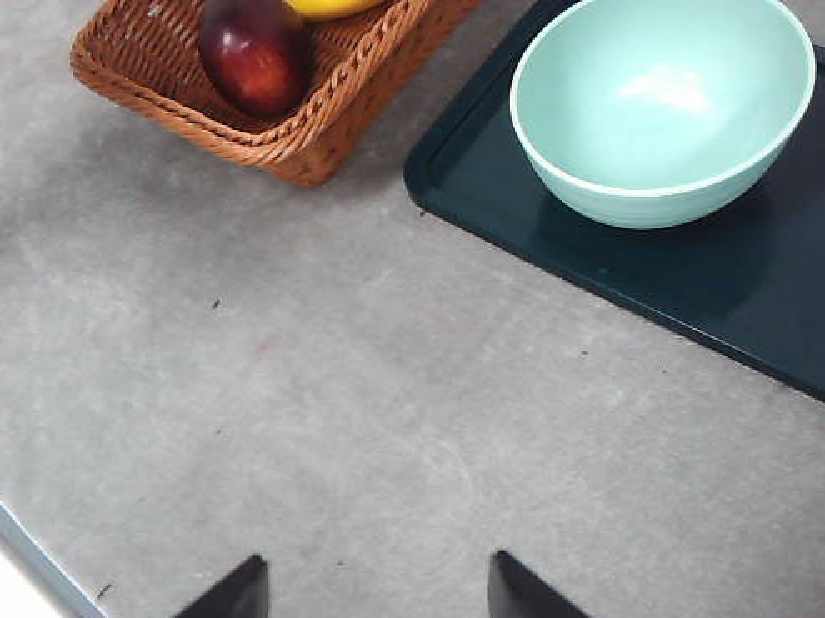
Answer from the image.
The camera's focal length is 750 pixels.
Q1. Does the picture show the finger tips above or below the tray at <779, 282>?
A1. Below

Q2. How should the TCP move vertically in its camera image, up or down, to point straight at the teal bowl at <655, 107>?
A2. Up

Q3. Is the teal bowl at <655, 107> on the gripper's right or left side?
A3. Right

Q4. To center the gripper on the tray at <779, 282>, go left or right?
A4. Right

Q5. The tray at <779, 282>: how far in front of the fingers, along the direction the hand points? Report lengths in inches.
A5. 8.5 in

